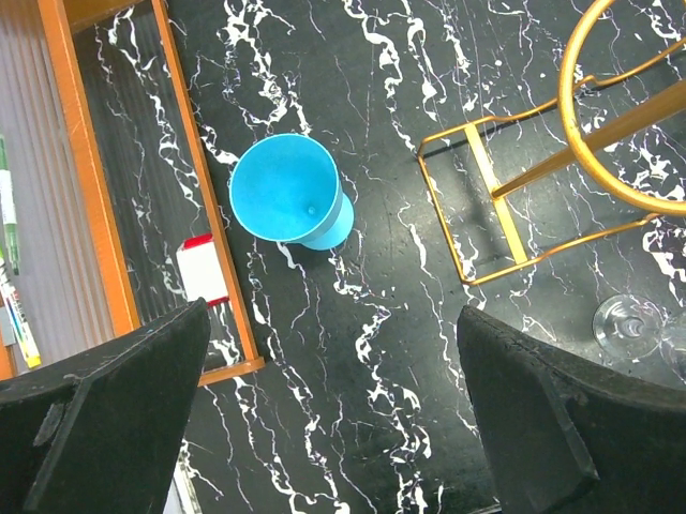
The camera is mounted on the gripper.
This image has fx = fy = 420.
Kindly provide the distance between the spot at pixel column 234, row 246 and the spot at pixel column 85, row 217. Give it in centimetres. Roughly is fine. -> 16
I want the one farther from the camera, the spot at pixel column 85, row 217 or the spot at pixel column 598, row 435. -> spot at pixel column 85, row 217
Is the separation between the spot at pixel column 456, row 207 and the camera under 20 centimeters? Return a boolean. -> False
I need the actual distance from the spot at pixel column 619, row 186 to the spot at pixel column 456, row 207, not the on-screen one. Give it in centimetres. Roughly is fine. -> 34
Tell me how far into the scene the spot at pixel column 619, row 186 sits, measured from the camera. Give it in centimetres. Roughly is fine. -> 13
